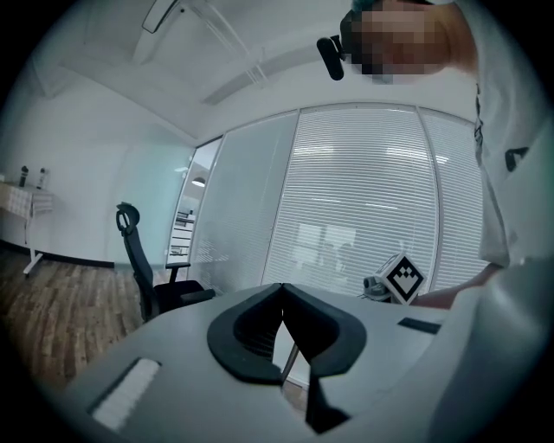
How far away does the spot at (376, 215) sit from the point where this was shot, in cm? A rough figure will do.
68cm

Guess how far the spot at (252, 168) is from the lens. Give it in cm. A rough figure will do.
124cm

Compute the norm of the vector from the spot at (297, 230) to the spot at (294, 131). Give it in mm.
918mm

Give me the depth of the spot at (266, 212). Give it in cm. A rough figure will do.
105cm

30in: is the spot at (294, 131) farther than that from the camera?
yes

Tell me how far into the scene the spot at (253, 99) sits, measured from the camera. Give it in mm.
1548mm

